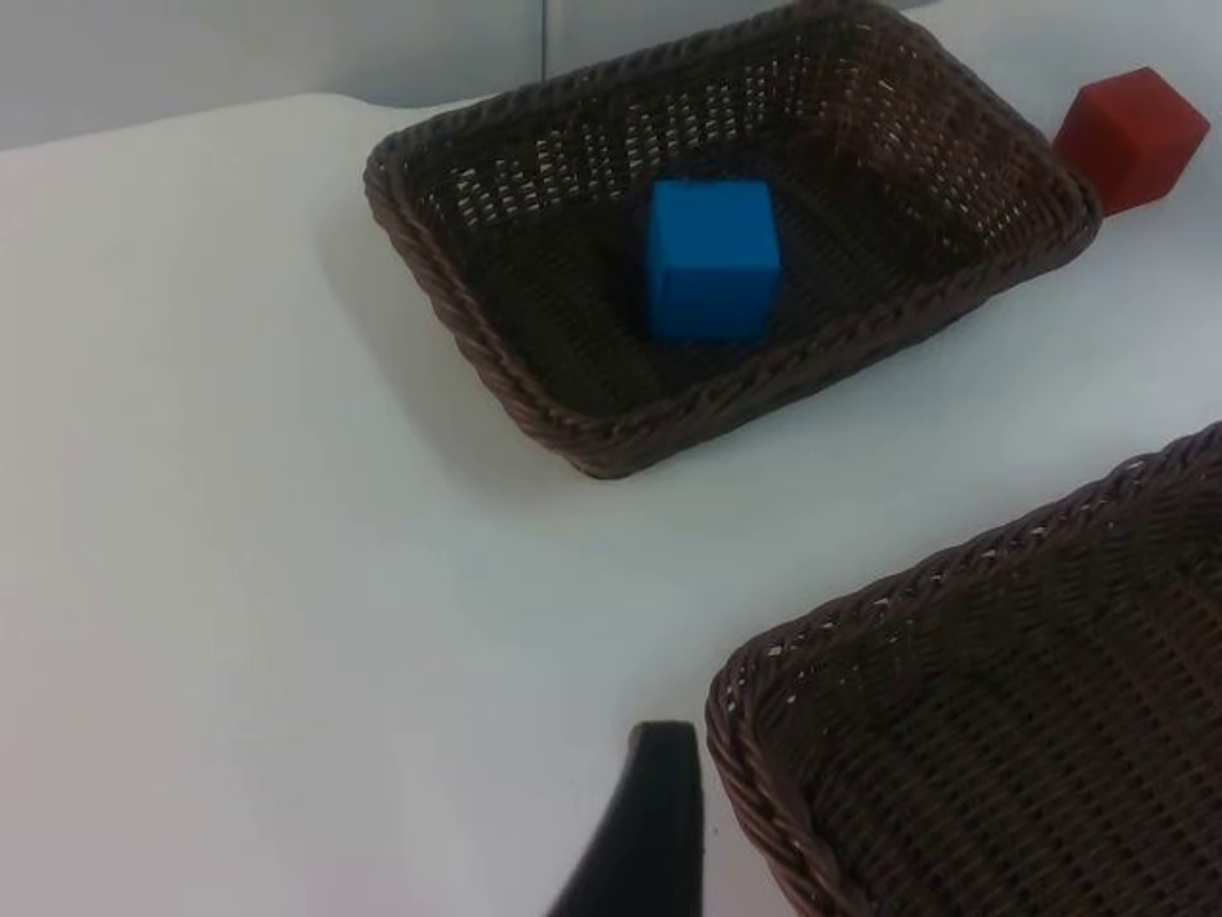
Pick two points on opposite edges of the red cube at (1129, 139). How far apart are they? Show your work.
Actual span ≈ 7.2 cm
Edge pixels: (1081, 91), (1174, 184)
Span in the image = √((1174 - 1081)² + (184 - 91)²) = 132 px
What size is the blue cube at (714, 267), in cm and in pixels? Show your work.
Actual span ≈ 6.8 cm
Edge pixels: (714, 182), (714, 339)
Span in the image = 339 - 182 = 157 px
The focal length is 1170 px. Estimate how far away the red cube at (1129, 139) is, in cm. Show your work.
Distance = focal length × actual span / span in the image = 1170 × 7.2 / 132 = 63.8 cm
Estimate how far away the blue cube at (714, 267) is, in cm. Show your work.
Distance = focal length × actual span / span in the image = 1170 × 6.8 / 157 = 50.7 cm
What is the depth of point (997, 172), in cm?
55.8
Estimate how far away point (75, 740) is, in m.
0.42
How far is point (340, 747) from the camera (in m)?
0.43
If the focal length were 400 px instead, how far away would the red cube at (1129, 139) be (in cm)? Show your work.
Distance = focal length × actual span / span in the image = 400 × 7.2 / 132 = 21.8 cm
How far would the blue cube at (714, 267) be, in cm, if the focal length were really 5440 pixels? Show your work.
Distance = focal length × actual span / span in the image = 5440 × 6.8 / 157 = 235.6 cm
